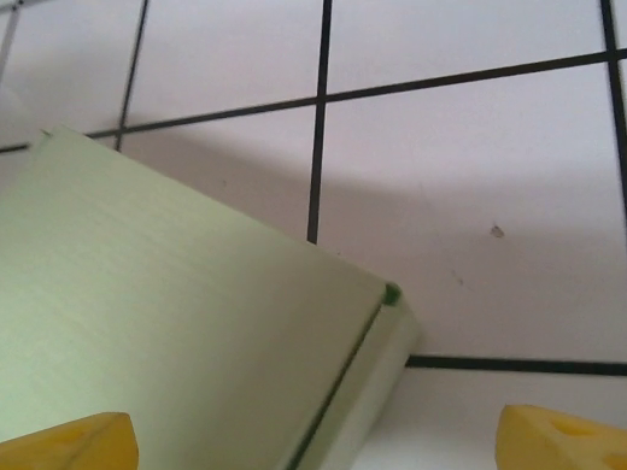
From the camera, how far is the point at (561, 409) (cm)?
Around 13.1 cm.
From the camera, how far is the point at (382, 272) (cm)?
Around 16.1 cm.
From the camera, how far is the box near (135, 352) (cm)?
Around 12.5 cm.
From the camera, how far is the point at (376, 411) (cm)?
Around 14.0 cm.
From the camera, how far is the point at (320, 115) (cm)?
Around 19.0 cm.
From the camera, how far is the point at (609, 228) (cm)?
Around 14.2 cm.
